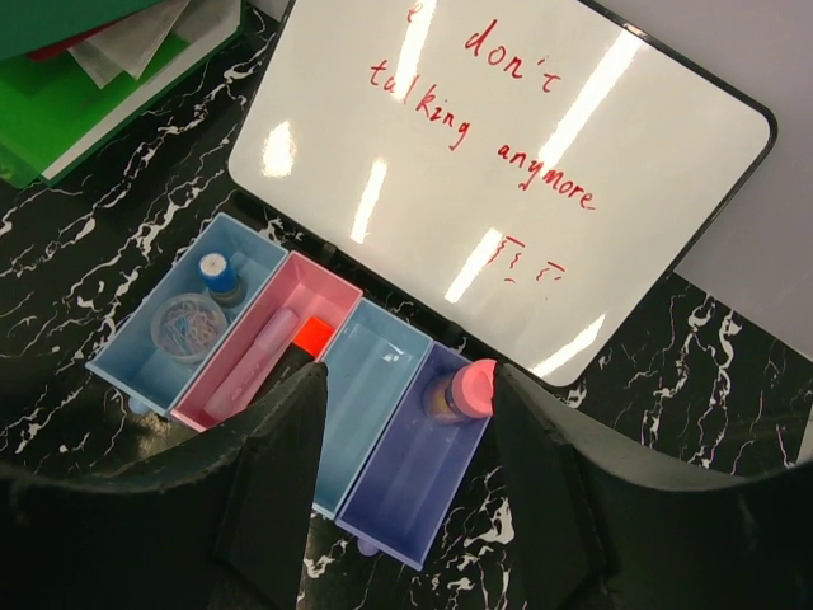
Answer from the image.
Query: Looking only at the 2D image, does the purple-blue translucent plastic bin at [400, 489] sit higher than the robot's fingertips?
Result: no
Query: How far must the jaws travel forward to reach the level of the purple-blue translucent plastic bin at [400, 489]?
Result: 0.087 m
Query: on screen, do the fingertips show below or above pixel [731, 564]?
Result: above
